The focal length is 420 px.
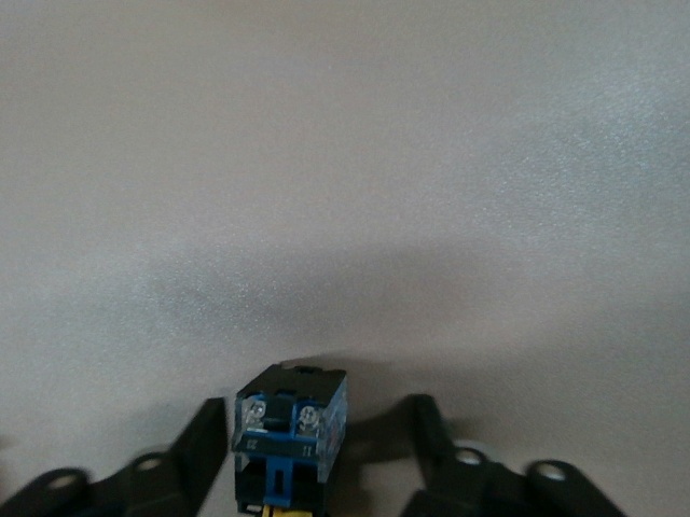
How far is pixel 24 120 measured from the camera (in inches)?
6.96

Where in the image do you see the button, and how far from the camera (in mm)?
[289, 431], 125 mm

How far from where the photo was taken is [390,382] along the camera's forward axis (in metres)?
0.152

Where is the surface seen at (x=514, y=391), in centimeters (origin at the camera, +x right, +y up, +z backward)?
(5.8, -4.5, -14.3)

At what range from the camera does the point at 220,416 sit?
0.147 m

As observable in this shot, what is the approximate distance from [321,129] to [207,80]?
0.165ft

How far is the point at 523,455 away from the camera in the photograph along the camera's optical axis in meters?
0.144

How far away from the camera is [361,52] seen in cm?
14.8

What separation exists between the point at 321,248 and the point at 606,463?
12.2 centimetres

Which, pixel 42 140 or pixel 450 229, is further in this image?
pixel 42 140

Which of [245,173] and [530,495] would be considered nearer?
[530,495]

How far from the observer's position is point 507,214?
0.141 m

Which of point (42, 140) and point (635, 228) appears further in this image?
point (42, 140)

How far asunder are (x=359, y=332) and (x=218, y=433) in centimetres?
6.1

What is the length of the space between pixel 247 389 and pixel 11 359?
12.7 cm

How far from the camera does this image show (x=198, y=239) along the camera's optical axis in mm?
164

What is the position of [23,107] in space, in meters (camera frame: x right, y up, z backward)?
(-0.138, 0.065, -0.177)

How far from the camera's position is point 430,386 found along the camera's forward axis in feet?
0.489
